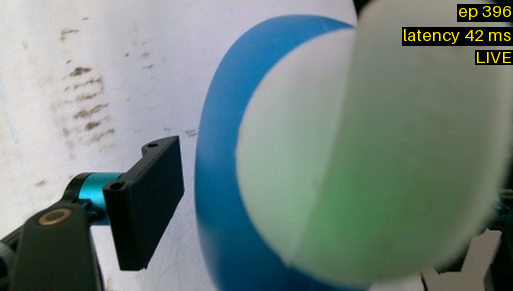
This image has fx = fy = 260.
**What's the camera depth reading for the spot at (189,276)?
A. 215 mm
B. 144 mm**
A. 215 mm

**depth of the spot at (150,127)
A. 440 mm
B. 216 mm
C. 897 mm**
B. 216 mm

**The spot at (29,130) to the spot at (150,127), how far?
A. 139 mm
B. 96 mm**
B. 96 mm

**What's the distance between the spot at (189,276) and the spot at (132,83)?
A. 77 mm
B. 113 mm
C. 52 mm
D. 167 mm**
D. 167 mm

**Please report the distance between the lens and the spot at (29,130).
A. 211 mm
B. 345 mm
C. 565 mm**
A. 211 mm

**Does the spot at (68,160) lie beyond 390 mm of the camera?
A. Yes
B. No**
B. No

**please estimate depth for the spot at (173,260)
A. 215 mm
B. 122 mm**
A. 215 mm

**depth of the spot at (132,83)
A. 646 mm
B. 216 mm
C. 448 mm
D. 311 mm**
B. 216 mm

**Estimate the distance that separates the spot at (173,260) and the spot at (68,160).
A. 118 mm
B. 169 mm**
A. 118 mm

